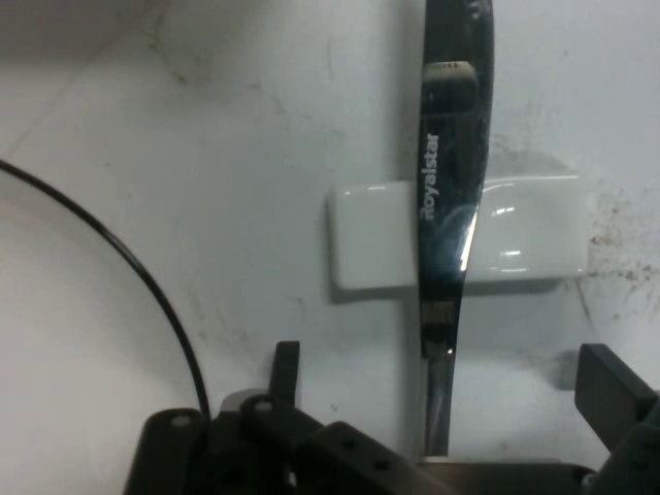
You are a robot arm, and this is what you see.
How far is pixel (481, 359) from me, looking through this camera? about 7.8 in
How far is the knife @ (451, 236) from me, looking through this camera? about 6.9 in
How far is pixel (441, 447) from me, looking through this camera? about 7.7 in
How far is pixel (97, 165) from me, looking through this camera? about 7.6 in
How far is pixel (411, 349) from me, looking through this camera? about 7.8 in
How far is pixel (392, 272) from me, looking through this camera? about 7.2 in
